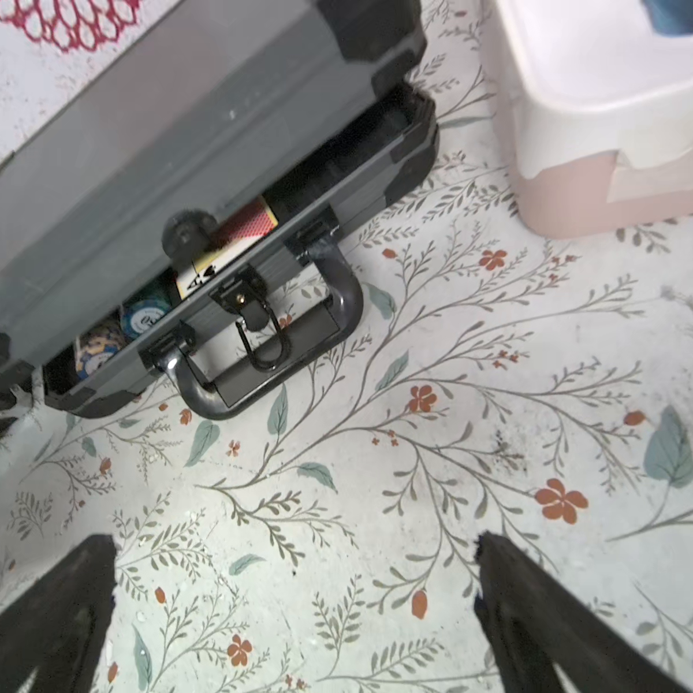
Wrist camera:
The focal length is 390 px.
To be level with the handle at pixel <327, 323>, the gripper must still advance 16 centimeters.
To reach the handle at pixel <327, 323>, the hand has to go right.
